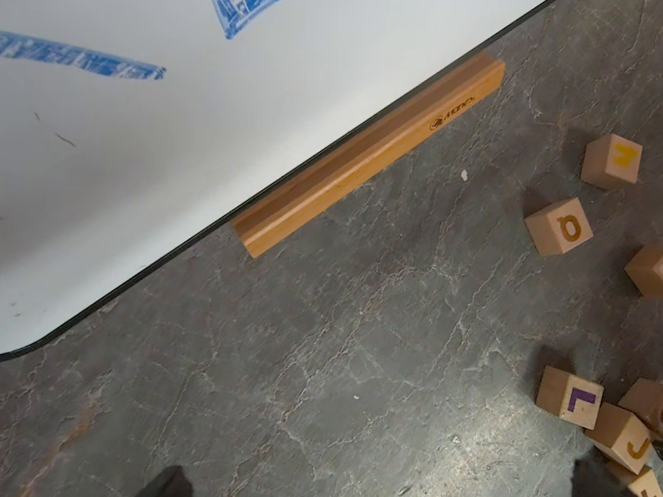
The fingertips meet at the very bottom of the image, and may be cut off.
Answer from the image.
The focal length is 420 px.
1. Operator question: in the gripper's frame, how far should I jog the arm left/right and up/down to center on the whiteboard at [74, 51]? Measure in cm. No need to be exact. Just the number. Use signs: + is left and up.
9, 8
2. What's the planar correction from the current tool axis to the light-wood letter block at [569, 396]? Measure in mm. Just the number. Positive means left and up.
-131, -135
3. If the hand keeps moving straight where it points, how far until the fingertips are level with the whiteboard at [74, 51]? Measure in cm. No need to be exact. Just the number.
8
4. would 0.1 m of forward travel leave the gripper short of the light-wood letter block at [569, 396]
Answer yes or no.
Yes.
